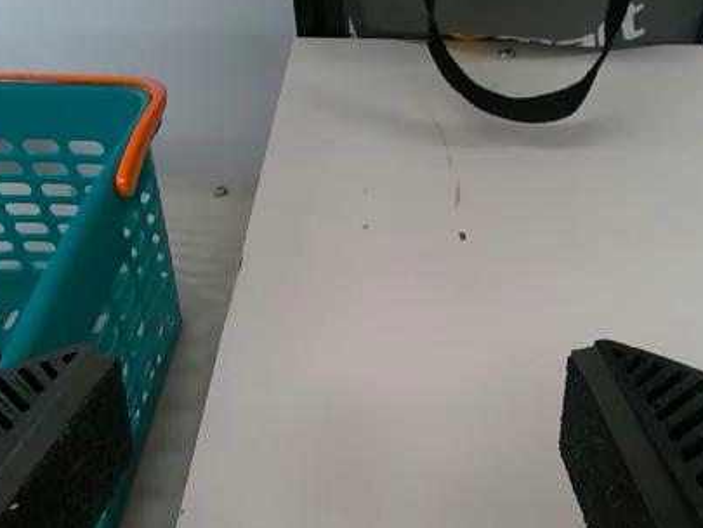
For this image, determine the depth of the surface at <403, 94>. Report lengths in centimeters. 50.2 cm
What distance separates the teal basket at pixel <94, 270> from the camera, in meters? 0.346 m
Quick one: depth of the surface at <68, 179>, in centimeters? 50.2 cm
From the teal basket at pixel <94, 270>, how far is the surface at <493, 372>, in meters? 0.206 m
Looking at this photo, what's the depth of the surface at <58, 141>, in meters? 0.482 m
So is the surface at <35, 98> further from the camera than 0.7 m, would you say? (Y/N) N
